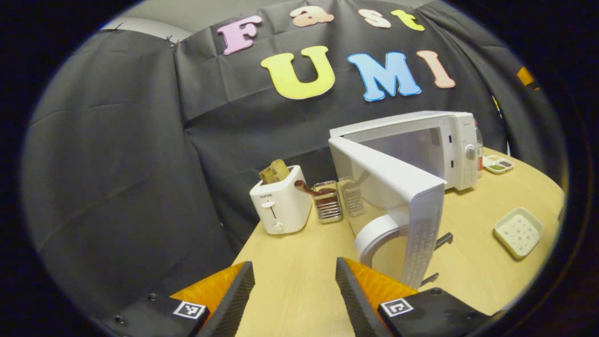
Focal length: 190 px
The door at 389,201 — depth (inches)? ~5.5 inches
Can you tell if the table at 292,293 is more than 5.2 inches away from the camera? Yep
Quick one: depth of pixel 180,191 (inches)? ~27.2 inches
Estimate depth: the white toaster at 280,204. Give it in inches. ~19.8 inches
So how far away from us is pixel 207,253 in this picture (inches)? ~27.4 inches
